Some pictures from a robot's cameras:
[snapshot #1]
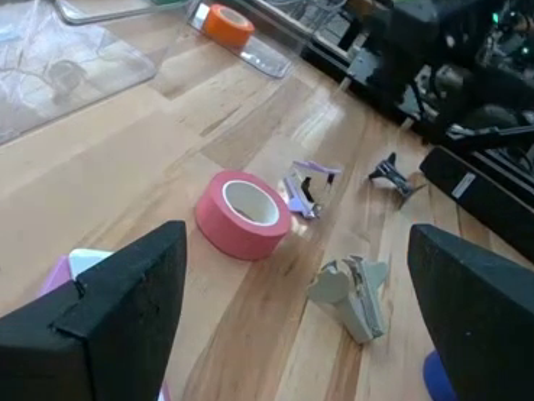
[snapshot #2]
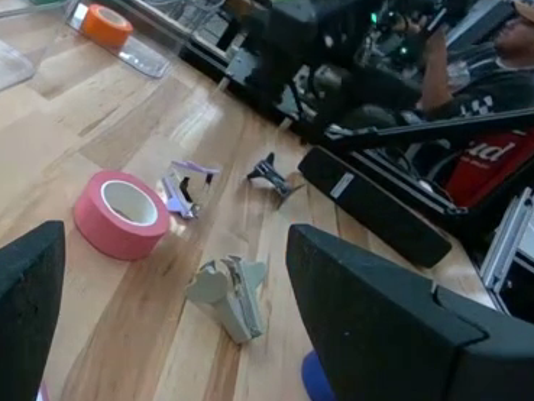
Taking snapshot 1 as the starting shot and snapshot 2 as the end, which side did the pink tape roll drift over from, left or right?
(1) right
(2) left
(1) right

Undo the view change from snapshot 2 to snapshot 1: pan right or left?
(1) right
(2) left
(1) right

